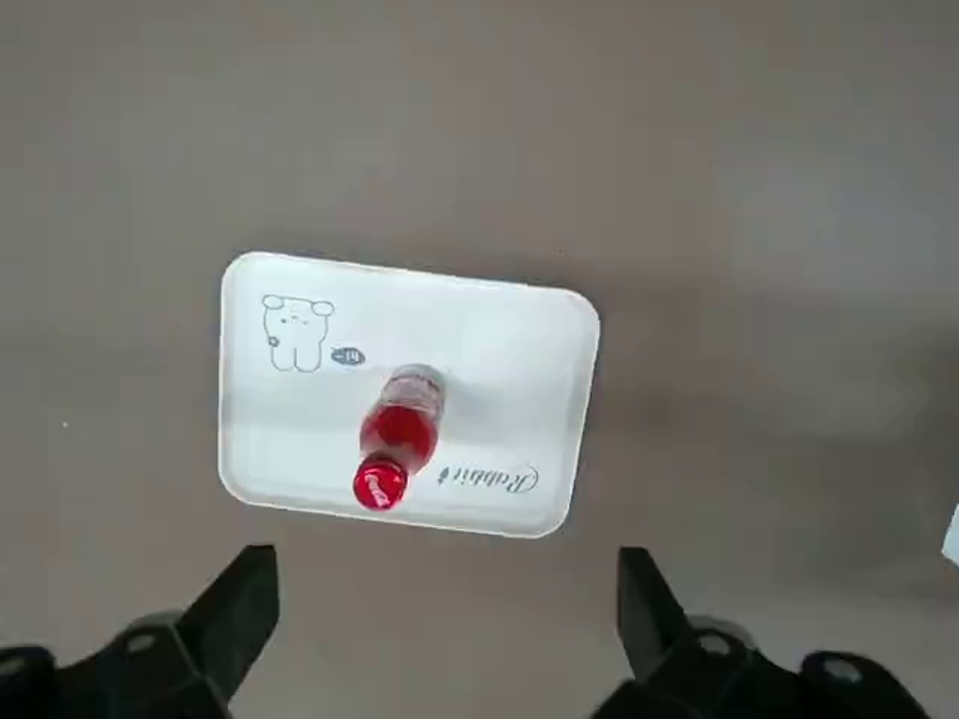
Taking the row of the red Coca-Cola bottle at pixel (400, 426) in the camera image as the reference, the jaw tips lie below it.
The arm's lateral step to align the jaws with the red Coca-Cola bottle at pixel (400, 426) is 0.05 m to the left.
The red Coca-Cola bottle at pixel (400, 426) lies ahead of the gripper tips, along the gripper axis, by 0.20 m.
